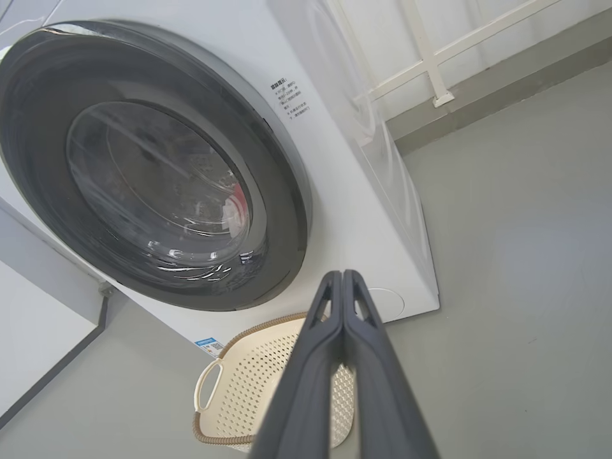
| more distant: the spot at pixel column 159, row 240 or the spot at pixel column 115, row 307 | spot at pixel column 115, row 307 |
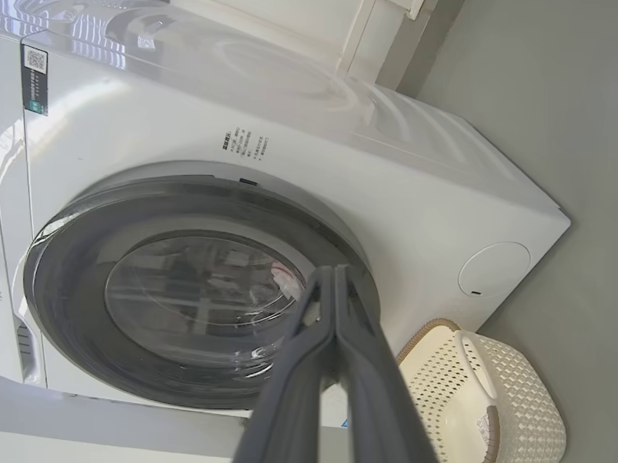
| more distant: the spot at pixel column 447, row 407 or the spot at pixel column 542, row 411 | spot at pixel column 447, row 407 |
